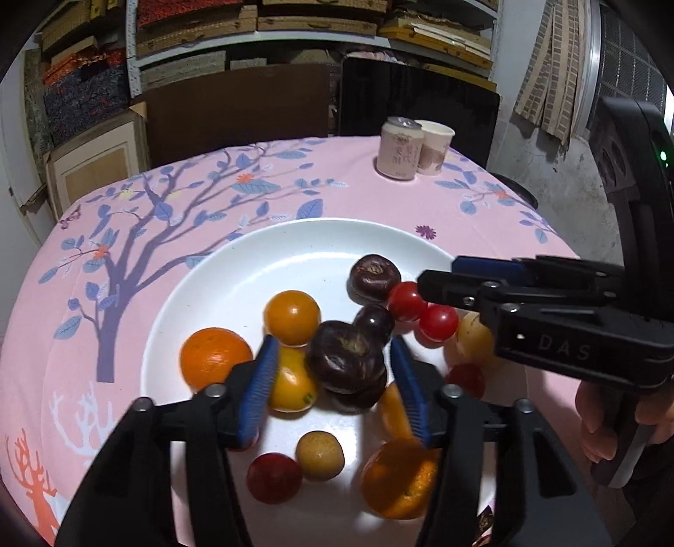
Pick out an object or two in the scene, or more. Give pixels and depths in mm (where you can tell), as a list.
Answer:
- shelving (261,38)
- orange fruits (398,483): 85 mm
- white plate (294,252): 223 mm

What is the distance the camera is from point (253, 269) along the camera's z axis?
0.680 ft

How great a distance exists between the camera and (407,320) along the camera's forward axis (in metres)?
0.177

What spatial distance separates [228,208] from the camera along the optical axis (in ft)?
0.963

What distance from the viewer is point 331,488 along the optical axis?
4.43 inches

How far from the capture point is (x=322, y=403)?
15.0 cm

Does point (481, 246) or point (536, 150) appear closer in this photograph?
point (481, 246)

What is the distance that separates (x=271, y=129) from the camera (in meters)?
1.000

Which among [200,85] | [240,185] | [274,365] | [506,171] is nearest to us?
[274,365]

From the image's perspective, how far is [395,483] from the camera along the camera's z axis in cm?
8.6

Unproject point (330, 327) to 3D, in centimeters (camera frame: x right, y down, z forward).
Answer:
(-0.2, 2.6, 13.4)

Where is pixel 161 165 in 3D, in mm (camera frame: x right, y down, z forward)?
(-773, -505, 900)

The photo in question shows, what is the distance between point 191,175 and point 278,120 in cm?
82.9

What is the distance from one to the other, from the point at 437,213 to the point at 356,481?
12.35 inches

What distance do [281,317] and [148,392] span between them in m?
0.098

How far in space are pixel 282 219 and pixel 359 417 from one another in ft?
0.719

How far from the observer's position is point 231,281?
0.195 metres

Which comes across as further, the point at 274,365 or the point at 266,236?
the point at 266,236
